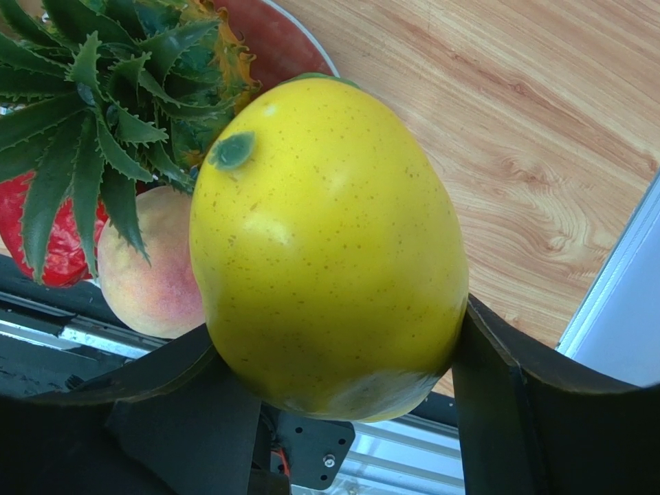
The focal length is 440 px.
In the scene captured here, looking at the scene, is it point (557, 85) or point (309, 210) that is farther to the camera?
point (557, 85)

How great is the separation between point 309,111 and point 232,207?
0.022m

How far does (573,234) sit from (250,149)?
36.1cm

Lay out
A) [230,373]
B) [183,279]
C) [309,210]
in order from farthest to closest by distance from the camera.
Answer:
[183,279], [230,373], [309,210]

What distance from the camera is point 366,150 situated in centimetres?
7.9

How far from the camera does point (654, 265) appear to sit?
36.8 cm

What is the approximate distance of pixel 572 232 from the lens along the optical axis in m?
0.362

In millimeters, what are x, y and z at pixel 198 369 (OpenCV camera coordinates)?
(-25, 23, 87)

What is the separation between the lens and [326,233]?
3.05 inches

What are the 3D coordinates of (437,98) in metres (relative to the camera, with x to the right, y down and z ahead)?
(0.079, -0.109, 0.320)

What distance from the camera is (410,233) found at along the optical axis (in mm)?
83

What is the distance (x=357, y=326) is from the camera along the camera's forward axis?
0.084m

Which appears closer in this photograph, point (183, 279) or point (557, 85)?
point (183, 279)

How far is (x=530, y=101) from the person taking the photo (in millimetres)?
327

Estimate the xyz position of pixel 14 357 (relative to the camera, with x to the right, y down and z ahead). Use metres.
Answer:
(-0.235, 0.082, 0.342)

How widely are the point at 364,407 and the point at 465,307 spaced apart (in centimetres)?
3.5

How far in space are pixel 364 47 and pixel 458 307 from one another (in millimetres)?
254

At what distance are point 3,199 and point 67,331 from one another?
0.467ft

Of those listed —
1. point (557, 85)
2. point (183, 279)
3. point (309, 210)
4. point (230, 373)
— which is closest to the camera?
point (309, 210)

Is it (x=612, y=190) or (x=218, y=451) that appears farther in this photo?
(x=612, y=190)

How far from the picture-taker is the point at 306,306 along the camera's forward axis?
0.081 meters

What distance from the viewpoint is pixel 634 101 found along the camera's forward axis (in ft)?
1.097

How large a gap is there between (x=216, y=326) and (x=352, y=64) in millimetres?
263
